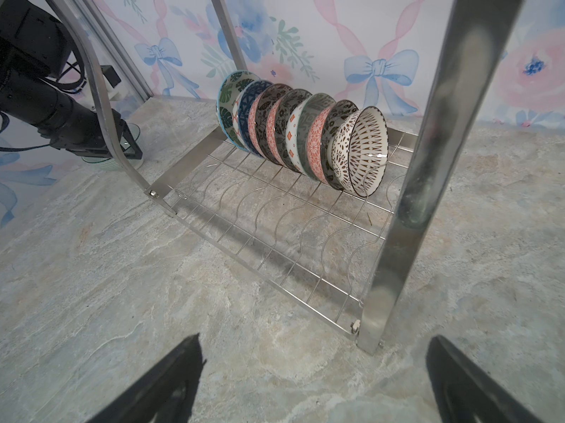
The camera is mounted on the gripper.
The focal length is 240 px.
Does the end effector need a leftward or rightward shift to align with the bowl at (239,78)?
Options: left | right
left
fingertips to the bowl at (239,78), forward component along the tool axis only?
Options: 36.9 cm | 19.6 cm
36.9 cm
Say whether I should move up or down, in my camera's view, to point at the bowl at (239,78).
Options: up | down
up
